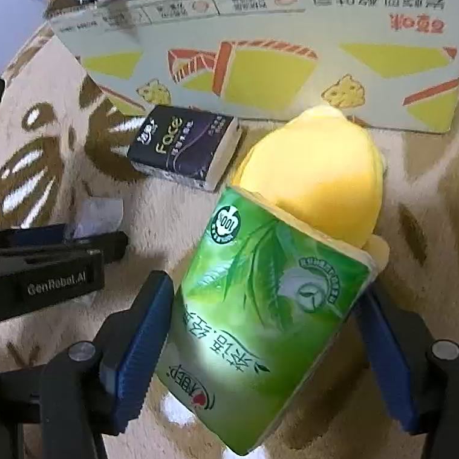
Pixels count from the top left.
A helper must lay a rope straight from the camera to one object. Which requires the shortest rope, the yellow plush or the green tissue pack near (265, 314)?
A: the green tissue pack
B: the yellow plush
A
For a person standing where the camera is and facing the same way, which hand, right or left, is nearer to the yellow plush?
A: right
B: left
A
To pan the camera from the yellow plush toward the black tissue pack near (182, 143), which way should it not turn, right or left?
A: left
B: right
B
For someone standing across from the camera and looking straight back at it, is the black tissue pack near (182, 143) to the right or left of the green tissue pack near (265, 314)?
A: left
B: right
B
